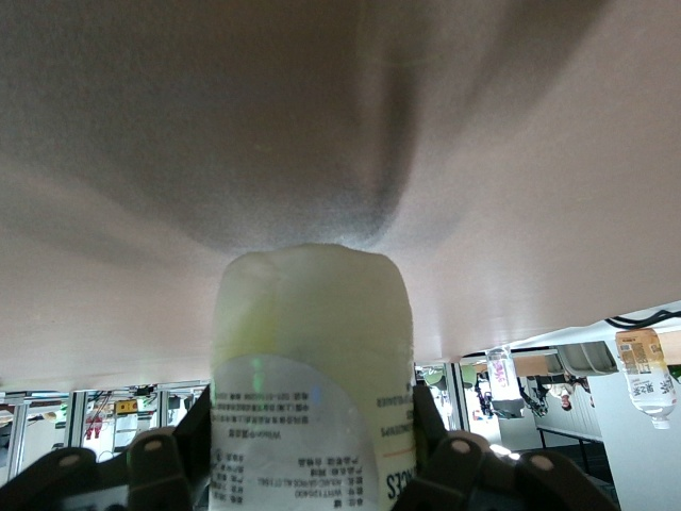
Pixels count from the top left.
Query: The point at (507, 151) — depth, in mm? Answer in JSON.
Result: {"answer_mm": 109}
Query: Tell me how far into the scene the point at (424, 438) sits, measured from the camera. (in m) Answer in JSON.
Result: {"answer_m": 0.125}
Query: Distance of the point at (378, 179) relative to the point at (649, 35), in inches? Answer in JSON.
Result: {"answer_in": 2.5}
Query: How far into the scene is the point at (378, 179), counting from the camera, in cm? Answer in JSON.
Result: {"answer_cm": 11.7}
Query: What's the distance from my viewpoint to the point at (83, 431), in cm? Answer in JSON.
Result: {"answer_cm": 125.7}
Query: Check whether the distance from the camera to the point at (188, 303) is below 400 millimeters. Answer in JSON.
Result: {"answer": true}
